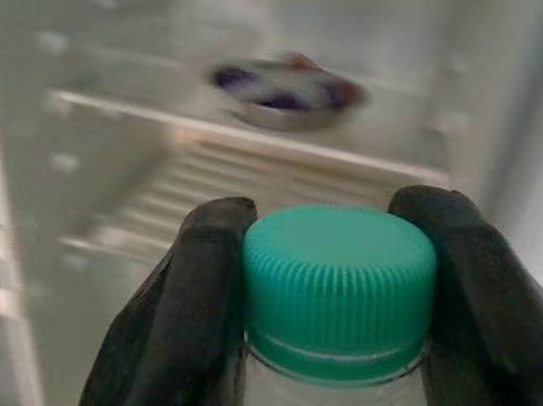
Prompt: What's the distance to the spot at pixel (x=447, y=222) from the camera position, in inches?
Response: 3.1 in

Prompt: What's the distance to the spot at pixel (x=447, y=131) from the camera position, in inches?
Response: 18.0 in

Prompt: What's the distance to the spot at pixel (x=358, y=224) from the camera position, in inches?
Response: 3.3 in

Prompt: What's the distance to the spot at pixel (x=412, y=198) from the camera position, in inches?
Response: 3.5 in

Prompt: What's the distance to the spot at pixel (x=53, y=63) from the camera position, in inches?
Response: 19.7 in

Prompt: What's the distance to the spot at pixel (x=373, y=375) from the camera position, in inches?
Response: 2.9 in

